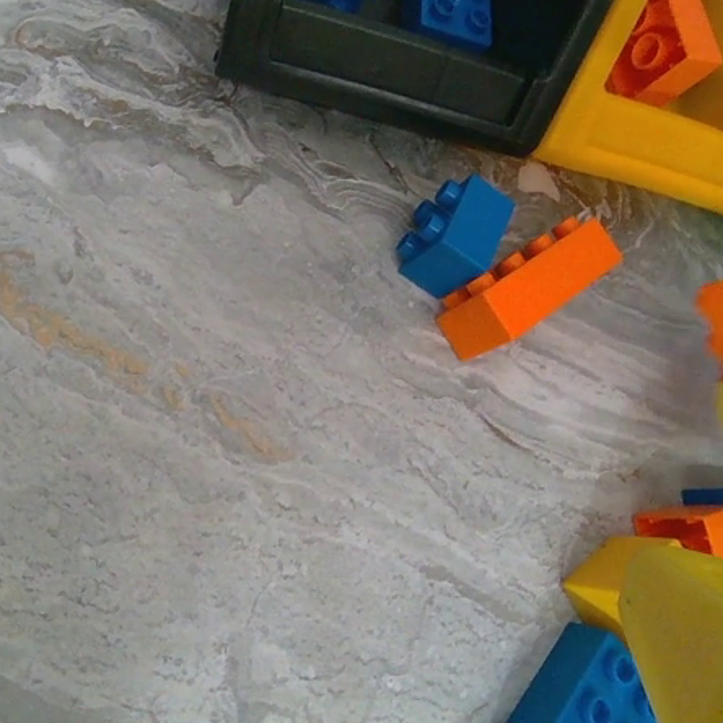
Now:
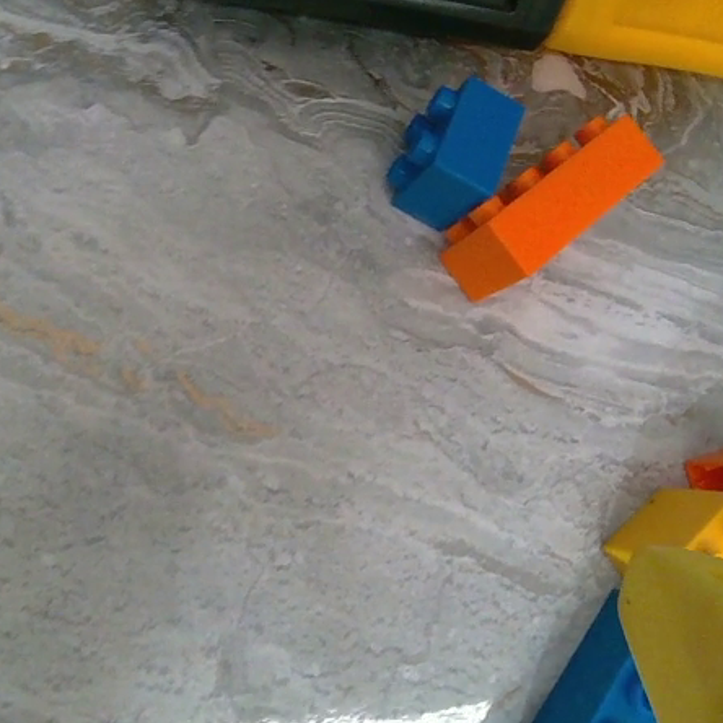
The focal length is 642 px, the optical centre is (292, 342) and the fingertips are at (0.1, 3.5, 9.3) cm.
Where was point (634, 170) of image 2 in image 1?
[599, 263]
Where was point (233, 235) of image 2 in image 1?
[266, 284]
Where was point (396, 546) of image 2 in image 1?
[387, 566]
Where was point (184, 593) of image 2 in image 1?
[202, 592]
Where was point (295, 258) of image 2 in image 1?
[316, 308]
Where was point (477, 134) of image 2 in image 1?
[478, 220]
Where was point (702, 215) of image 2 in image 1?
[651, 307]
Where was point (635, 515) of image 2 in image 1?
[590, 558]
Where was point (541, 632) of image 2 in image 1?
[506, 655]
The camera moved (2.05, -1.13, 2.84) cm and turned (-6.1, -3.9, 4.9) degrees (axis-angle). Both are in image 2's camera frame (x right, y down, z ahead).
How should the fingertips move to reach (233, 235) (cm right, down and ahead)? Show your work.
Match in image 1: (266, 284)
Lens distortion: small
Without the rotation = (266, 284) rotated by (6.1, 3.9, -4.9) degrees = (302, 215)
Disparity in x = 302 - 233 = 69 px
Pixels from centre = 302 - 292 = 10 px
Depth = (focal length * move right - pixels from centre * move ahead) / disparity = (642 * 2.05 - 10 * 2.84) / 69 = (1316.1 - 28.4) / 69 = 1287.7 / 69 = 18.7 cm
Right of the camera = (x - centre x) * depth / focal length = (233 - 292) * 18.7 / 642 = -1.7 cm
Down from the camera = (y - centre y) * depth / focal length = (235 - 342) * 18.7 / 642 = -3.1 cm
From the fingertips = (right, down, depth) - fingertips = (-1.7, -3.1, 18.7) - (0.1, 3.5, 9.3) = (-1.8, -6.6, 9.4) cm
Between the fingers? no
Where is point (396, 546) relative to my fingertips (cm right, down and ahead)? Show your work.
Match in image 1: (387, 566)
Lens distortion: small
Without the rotation = (387, 566) rotated by (6.1, 3.9, -4.9) degrees = (444, 484)
Disparity in y = 484 - 546 = -62 px
Pixels from centre = 484 - 342 = 142 px
Depth = (focal length * move down - pixels from centre * move ahead) / disparity = (642 * (-1.13) - 142 * 2.84) / (-62) = (-725.46 - 403.28) / (-62) = -1128.74 / (-62) = 18.2 cm
Right of the camera = (x - centre x) * depth / focal length = (396 - 292) * 18.2 / 642 = 2.9 cm
Down from the camera = (y - centre y) * depth / focal length = (546 - 342) * 18.2 / 642 = 5.8 cm
From the fingertips = (right, down, depth) - fingertips = (2.9, 5.8, 18.2) - (0.1, 3.5, 9.3) = (2.8, 2.3, 8.9) cm
Between the fingers? no
